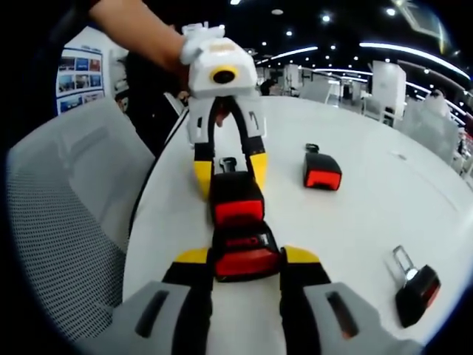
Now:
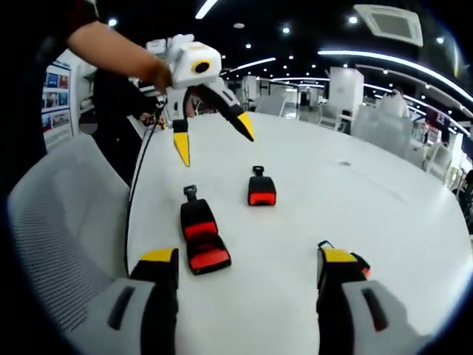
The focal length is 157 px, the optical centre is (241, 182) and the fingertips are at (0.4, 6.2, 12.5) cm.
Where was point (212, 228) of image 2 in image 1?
[257, 210]
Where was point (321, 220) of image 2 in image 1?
[389, 216]
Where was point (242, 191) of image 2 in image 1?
[295, 168]
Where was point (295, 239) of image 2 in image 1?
[364, 238]
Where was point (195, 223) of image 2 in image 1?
[232, 200]
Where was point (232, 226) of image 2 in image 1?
[283, 209]
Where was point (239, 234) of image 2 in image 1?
[293, 220]
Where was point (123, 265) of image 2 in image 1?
[126, 244]
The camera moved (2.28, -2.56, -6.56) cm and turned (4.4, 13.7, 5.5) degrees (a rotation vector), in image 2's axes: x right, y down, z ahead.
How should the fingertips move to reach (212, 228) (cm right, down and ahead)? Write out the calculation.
Same point in image 1: (257, 210)
Lens distortion: too large to triangulate
Depth ≈ 20.3 cm
Right of the camera ≈ -4.0 cm
Down from the camera ≈ 6.3 cm
From the fingertips = (right, down, depth) − fingertips = (-4.0, 6.3, 20.3) − (0.4, 6.2, 12.5) = (-4.4, 0.1, 7.8) cm
Would closing now pinch that exact spot? no
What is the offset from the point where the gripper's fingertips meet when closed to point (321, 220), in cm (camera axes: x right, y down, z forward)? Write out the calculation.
Same point in image 1: (389, 216)
Lens distortion: too large to triangulate
Depth ≈ 23.8 cm
Right of the camera ≈ 13.5 cm
Down from the camera ≈ 6.5 cm
From the fingertips = (right, down, depth) − fingertips = (13.5, 6.5, 23.8) − (0.4, 6.2, 12.5) = (13.1, 0.3, 11.3) cm
Would closing now pinch that exact spot? no
